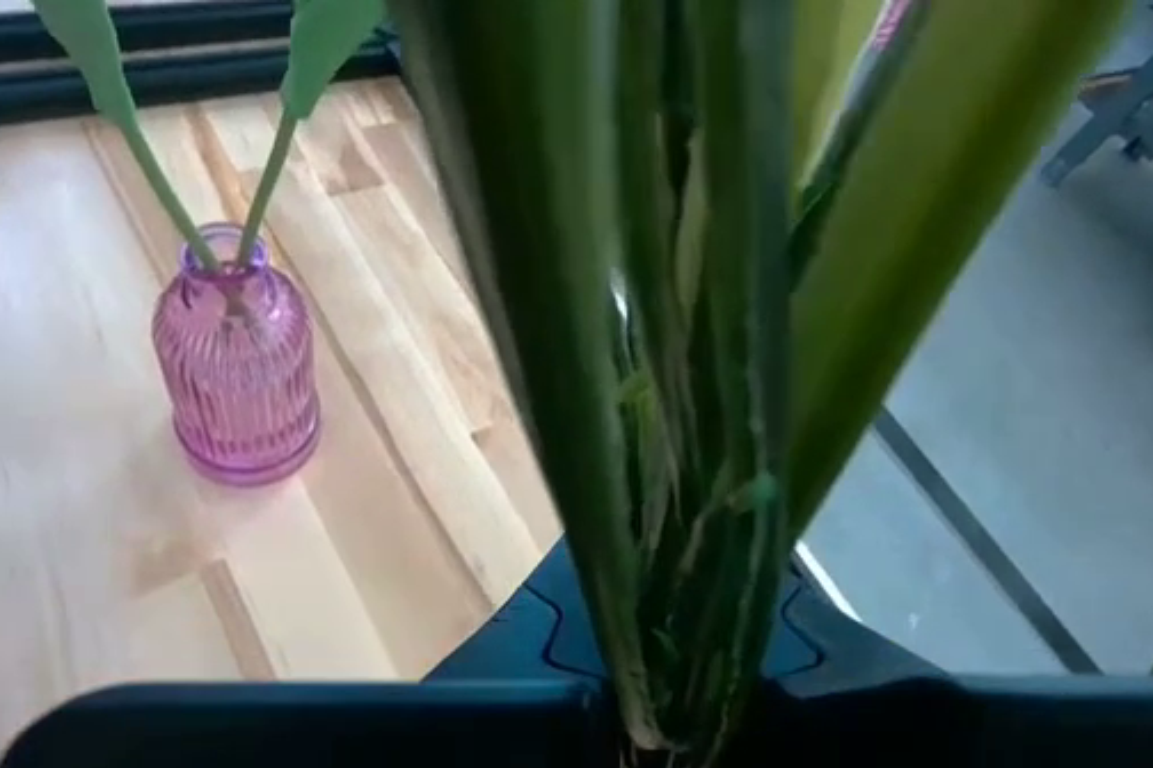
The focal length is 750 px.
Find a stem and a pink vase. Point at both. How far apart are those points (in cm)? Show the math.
Stem: at (287, 122), depth ≈ 21.0 cm
Pink vase: at (229, 321), depth ≈ 27.0 cm
Offset across the image ≈ 6.7 cm
Depth offset = 27.0 − 21.0 = 6.0 cm
Total distance = √(offset across the image² + depth offset²) = √(6.7² + 6.0²) = 9.0 cm
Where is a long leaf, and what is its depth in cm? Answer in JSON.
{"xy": [849, 298], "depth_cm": 6.2}
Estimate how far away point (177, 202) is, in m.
0.228
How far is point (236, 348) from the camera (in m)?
0.276
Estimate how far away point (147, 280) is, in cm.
38.8
